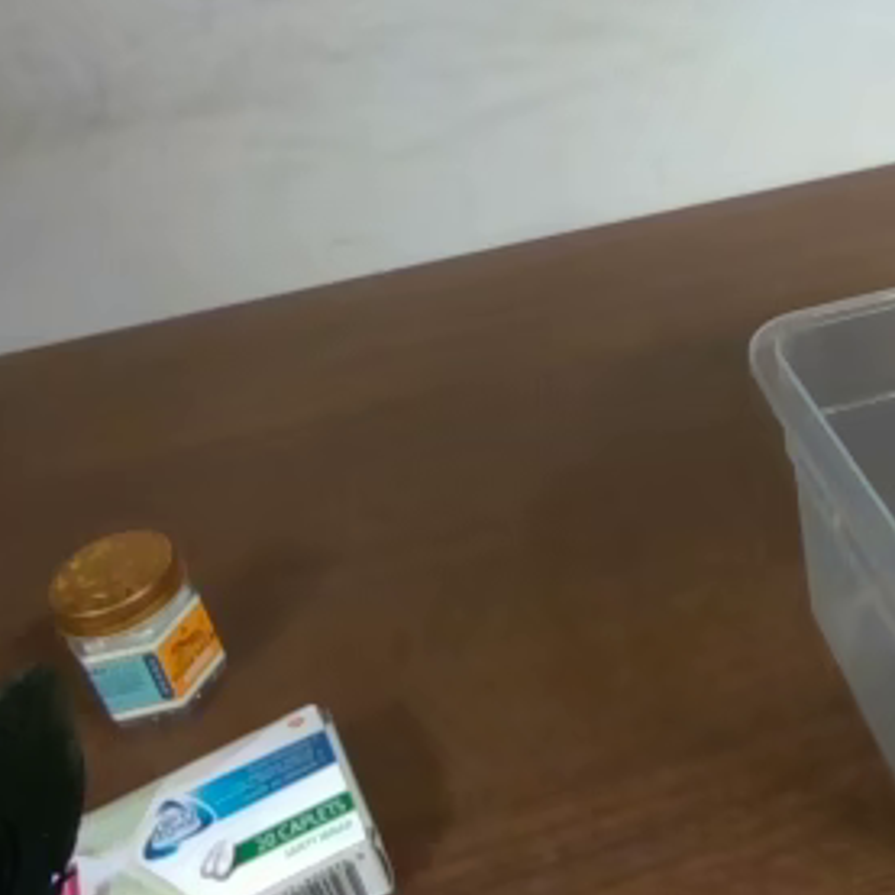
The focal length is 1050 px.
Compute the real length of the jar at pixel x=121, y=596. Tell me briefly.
Approximately 2.3in.
